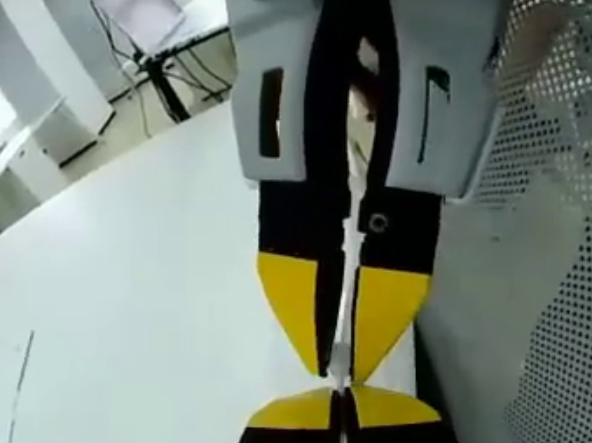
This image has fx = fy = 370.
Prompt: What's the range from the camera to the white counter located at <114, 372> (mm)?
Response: 371

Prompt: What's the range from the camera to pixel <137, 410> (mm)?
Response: 324

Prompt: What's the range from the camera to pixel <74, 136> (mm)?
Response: 3861

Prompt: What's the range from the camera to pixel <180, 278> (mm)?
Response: 428

